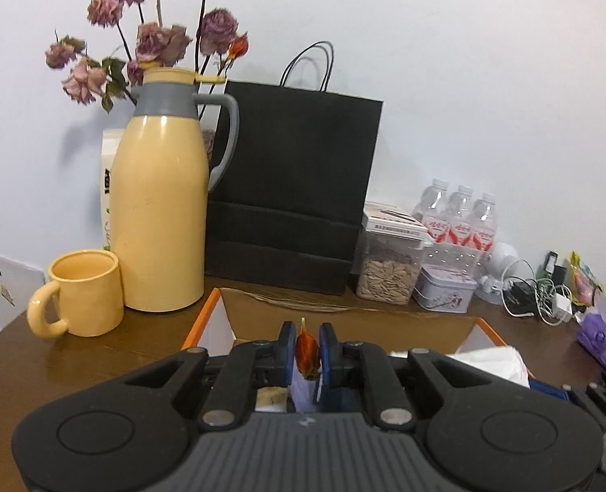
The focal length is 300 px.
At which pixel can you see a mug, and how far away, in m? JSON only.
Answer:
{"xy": [81, 294], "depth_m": 0.263}

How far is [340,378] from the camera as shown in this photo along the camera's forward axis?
94mm

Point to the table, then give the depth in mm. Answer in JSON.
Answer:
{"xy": [108, 357], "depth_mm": 262}

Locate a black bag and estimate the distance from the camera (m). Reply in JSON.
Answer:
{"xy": [290, 187], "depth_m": 0.463}

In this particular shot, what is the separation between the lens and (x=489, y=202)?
543 millimetres

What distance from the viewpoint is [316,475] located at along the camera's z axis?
42 mm

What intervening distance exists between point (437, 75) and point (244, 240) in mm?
494

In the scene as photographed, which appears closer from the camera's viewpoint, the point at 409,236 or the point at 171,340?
the point at 171,340

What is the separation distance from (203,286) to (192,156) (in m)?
0.193

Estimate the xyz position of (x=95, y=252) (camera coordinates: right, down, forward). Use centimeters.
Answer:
(-27.0, 0.7, 32.6)

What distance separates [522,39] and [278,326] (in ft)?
2.627

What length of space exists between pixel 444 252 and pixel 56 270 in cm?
64.0

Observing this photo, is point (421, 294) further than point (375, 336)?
Yes

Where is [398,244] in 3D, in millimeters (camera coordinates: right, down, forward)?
(148, -3, 453)

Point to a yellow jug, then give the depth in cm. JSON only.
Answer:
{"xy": [162, 195], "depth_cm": 32.3}

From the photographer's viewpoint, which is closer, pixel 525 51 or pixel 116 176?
pixel 116 176

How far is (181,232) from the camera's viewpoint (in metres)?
0.354

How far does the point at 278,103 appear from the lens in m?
0.431

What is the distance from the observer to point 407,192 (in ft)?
1.877

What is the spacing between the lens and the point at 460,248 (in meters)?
0.550

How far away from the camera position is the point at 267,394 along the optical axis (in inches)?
7.99
